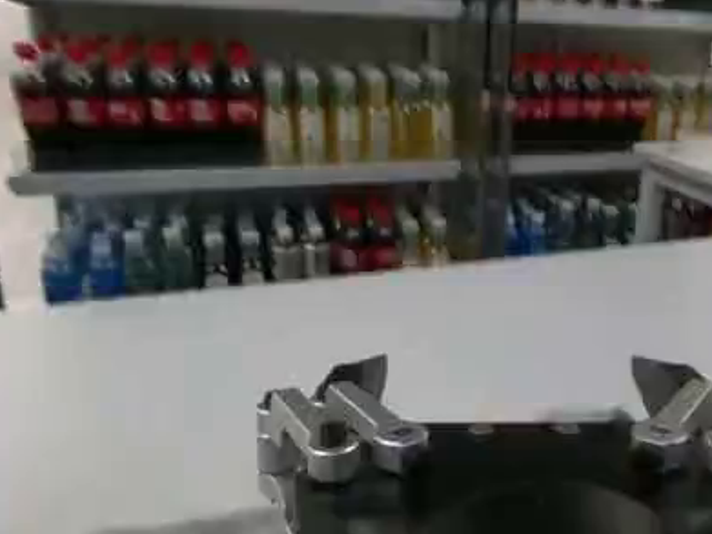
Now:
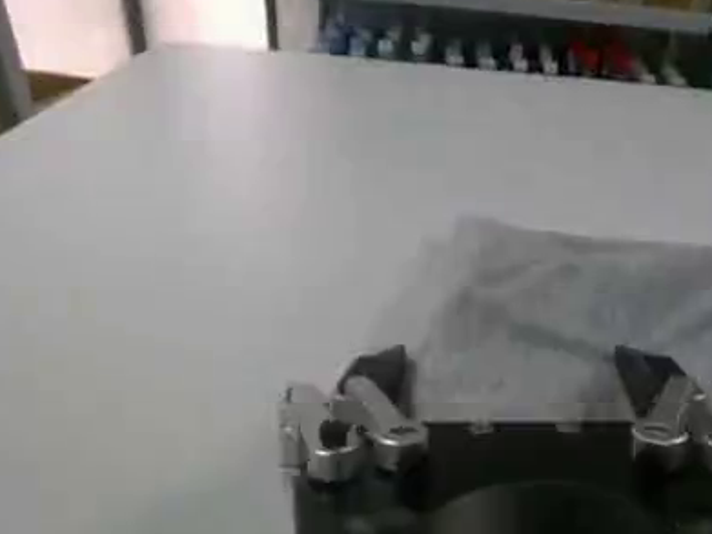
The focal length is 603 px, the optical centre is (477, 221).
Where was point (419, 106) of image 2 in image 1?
[112, 360]
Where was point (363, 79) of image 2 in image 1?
[49, 335]
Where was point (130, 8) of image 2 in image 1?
out of view
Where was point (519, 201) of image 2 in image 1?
[205, 467]
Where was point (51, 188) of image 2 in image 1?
out of view
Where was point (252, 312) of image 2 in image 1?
out of view
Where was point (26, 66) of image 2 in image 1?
out of view
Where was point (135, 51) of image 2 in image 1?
out of view
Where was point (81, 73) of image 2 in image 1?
out of view
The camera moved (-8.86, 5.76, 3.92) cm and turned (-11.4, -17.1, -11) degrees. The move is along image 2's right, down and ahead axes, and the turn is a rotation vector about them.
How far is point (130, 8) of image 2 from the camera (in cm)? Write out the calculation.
Match in image 1: out of view, so can't triangulate
Depth ≈ 183.3 cm
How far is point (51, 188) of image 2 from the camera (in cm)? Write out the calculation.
Match in image 1: out of view, so can't triangulate
Depth ≈ 32.0 cm
